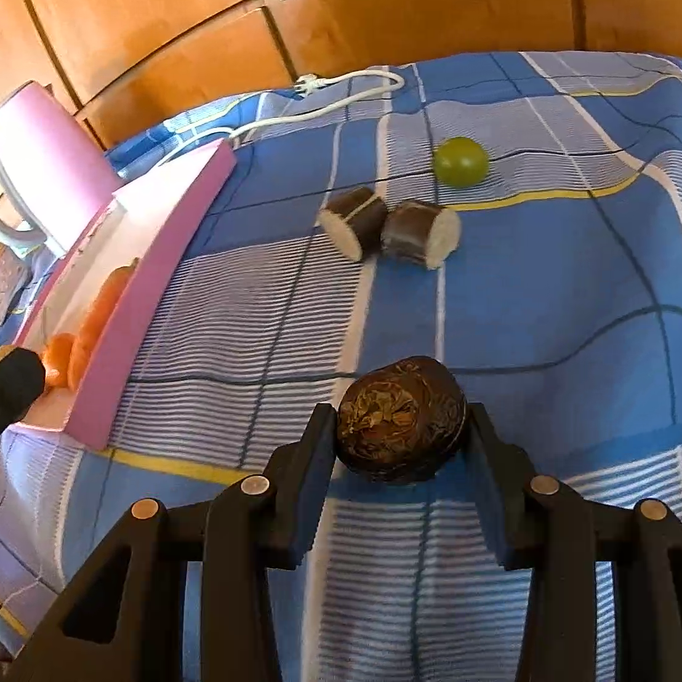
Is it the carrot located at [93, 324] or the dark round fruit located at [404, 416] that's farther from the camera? The carrot.
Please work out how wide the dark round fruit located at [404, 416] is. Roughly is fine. 0.04 m.
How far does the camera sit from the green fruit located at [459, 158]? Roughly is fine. 0.21 m.
